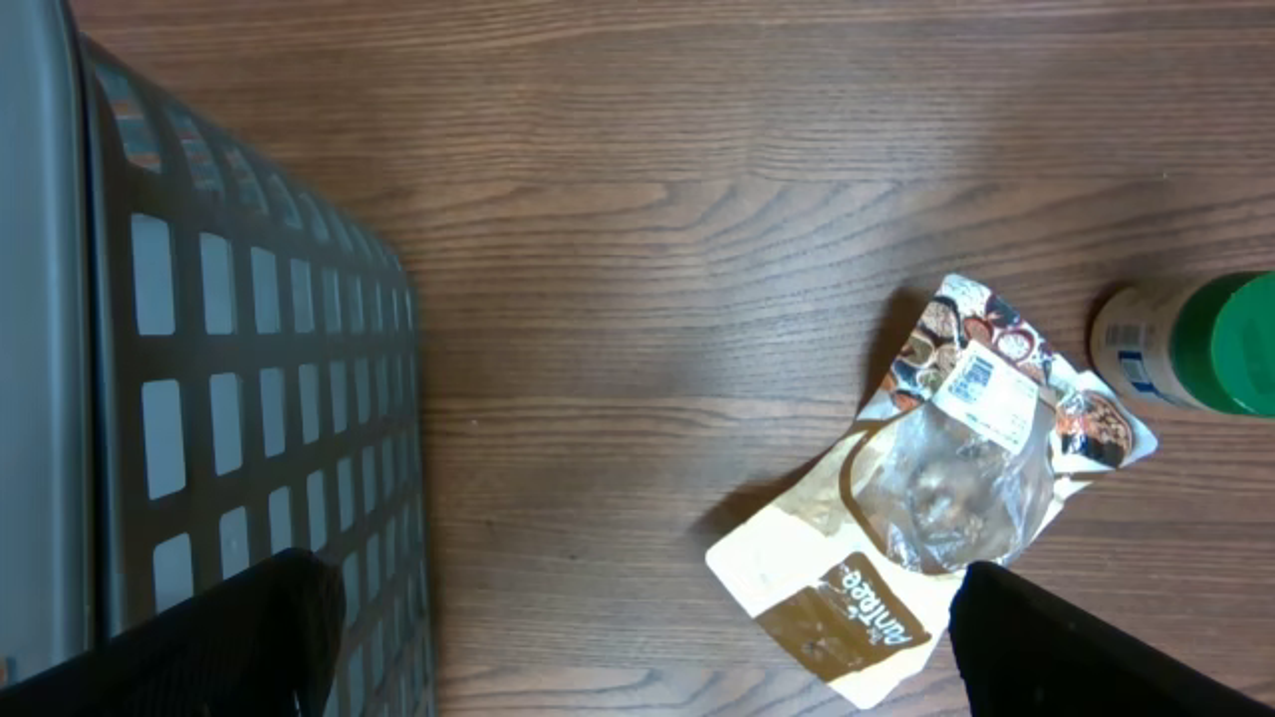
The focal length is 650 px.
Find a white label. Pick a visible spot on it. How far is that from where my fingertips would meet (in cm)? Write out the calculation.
Where the fingertips would meet: pixel (633, 590), depth ≈ 9.5 cm
White label: pixel (985, 397), depth ≈ 31.9 cm
Forward = object depth - fingertip depth = 31.9 - 9.5 = 22.4 cm
Right of the fingertips ≈ 17.2 cm
Down from the fingertips ≈ -1.6 cm
Distance = √(forward² + right² + down²) = √(22.4² + 17.2² + (-1.6)²) = 28.3 cm
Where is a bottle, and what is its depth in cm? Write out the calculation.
Pixel: (1184, 329)
Opposite edges: (1182, 279), (1182, 405)
Apparent span = 405 - 279 = 126 px
Physical span ≈ 6.1 cm
Distance from the camera = focal length · physical span / apparent span = 650 · 6.1 / 126 = 31.5 cm
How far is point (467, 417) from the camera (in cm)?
38.1
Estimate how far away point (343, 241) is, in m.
0.253
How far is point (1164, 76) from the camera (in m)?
0.354
